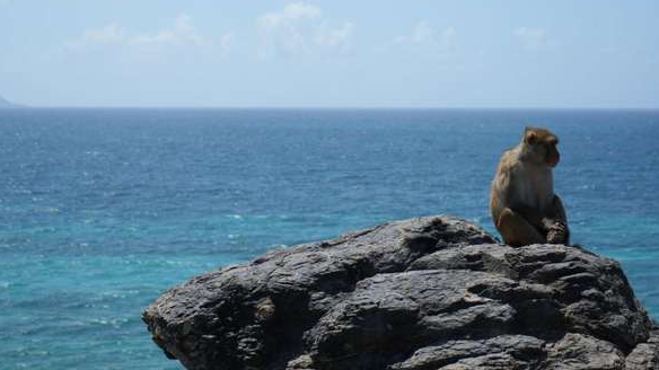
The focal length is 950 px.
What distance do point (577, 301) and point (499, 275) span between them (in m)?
0.66

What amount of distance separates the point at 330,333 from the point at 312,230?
36.8 metres

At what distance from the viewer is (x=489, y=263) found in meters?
8.16

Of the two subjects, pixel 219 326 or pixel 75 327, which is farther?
pixel 75 327

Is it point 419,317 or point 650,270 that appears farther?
point 650,270

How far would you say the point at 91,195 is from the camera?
5923 cm

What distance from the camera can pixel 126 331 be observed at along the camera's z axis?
27.1 meters

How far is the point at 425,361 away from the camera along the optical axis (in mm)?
7277

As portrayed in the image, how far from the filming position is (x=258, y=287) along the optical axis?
8325mm

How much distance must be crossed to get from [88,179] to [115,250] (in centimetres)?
3228

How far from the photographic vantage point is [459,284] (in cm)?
780

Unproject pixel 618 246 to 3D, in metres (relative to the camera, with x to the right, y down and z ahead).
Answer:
(12.48, 2.66, 41.10)

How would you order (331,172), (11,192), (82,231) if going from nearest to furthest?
(82,231) → (11,192) → (331,172)

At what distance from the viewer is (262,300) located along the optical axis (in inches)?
324

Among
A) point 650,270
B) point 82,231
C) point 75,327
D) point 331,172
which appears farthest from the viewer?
point 331,172

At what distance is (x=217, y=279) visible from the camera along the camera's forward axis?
8.63 meters

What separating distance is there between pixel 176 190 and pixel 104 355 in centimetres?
3874

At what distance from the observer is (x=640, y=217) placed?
50312 mm

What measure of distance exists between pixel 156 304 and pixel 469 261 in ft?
9.60

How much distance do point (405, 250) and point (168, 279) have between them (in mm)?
25884

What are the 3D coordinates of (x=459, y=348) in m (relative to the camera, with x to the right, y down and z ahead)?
(1.01, 1.26, 7.32)

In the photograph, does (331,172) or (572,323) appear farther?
(331,172)

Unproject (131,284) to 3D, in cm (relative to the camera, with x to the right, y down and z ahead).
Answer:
(-685, 345, 3251)
